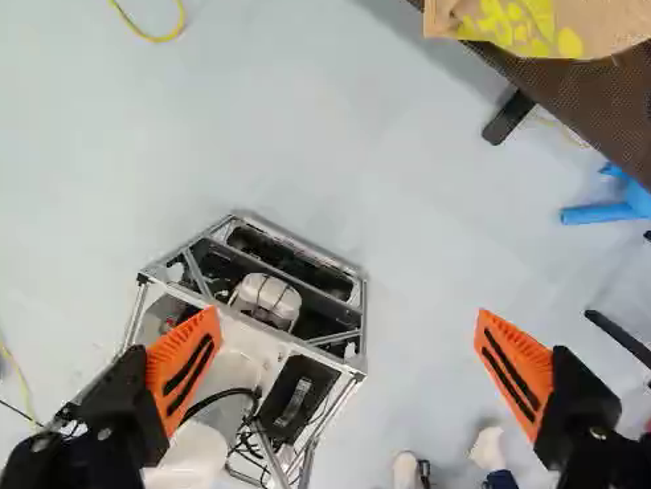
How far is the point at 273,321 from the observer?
777 mm

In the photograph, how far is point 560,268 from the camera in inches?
44.66

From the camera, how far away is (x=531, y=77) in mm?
395

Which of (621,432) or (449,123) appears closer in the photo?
(449,123)

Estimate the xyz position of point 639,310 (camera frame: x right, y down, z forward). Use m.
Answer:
(1.248, 0.263, 1.149)

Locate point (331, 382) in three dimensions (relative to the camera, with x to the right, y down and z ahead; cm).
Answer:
(1.4, 33.8, 77.5)

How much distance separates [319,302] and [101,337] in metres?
1.250

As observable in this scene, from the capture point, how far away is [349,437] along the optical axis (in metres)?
1.574

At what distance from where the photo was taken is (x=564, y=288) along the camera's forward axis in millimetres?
1160

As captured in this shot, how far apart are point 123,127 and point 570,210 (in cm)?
158.2

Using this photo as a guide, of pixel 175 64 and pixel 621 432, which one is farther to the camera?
pixel 621 432

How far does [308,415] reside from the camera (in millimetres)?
791

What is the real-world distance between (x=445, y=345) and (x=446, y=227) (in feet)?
1.739

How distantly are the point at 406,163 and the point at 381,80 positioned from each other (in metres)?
0.273

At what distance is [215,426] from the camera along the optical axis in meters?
0.564

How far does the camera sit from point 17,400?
1783 millimetres

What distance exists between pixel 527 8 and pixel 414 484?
74.76 inches

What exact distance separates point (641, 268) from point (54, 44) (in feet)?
7.219

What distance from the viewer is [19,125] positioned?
1190 mm

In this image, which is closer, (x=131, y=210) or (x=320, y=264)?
(x=320, y=264)

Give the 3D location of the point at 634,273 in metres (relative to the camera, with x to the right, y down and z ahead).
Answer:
(1.173, 0.110, 1.103)

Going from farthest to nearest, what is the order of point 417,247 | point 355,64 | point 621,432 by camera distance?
point 621,432
point 417,247
point 355,64

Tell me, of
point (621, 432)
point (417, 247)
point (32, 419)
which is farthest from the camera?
point (32, 419)
